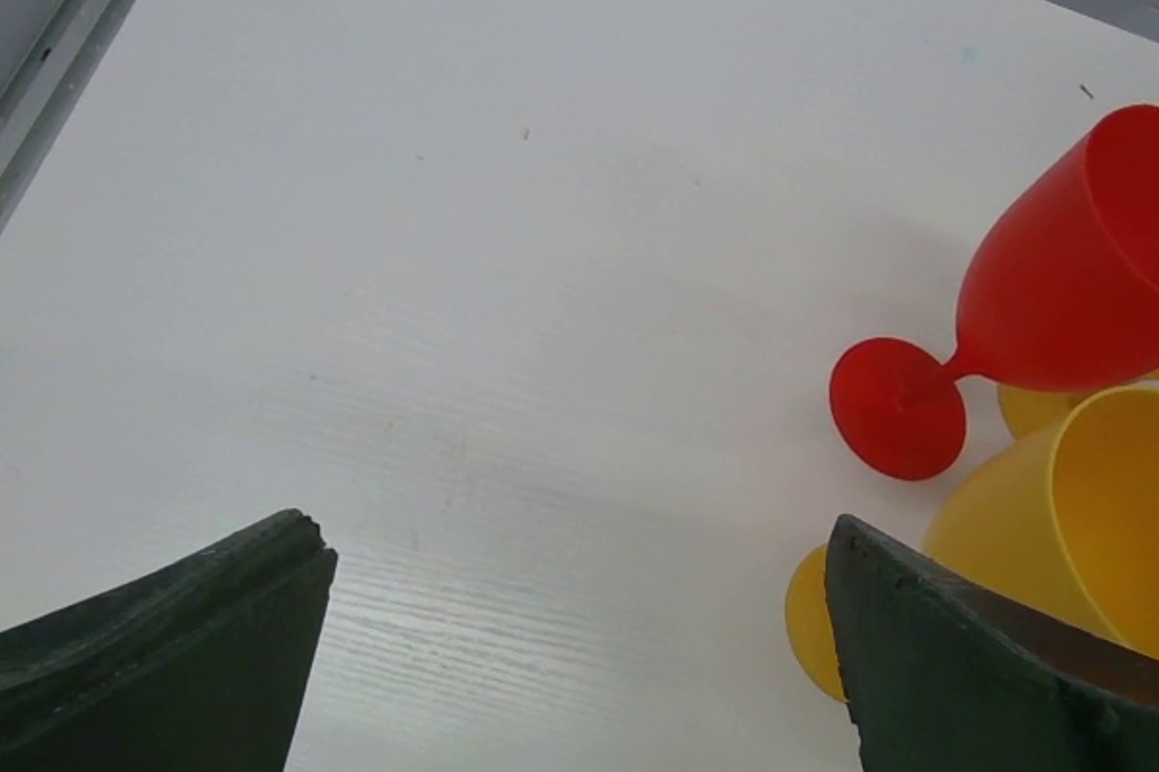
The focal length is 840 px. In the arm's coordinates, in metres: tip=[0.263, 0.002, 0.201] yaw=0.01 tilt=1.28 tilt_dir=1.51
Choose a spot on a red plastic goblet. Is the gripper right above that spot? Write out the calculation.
Red plastic goblet: pixel (1092, 297)
Where the gripper would land: (477, 657)
Gap right in the image ≈ 0.173 m
Gap up in the image ≈ 0.097 m
Image right, in the arm's axes = (cos(yaw), sin(yaw)) = (cos(0.01), sin(0.01)) = (1.000, 0.010)
Image up, in the arm's axes = (-sin(yaw), cos(yaw)) = (-0.010, 1.000)
Move = gap right · image right + gap up · image up = 0.173 · (1.000, 0.010) + 0.097 · (-0.010, 1.000) = (0.172, 0.099) m
Goal = tip + move = (0.263, 0.002) + (0.172, 0.099) = (0.435, 0.101) m
Distance to move = √(0.172² + 0.099²) = 0.198 m
Lined up (within 0.02 m)? 0.198 ≥ 0.02, so no
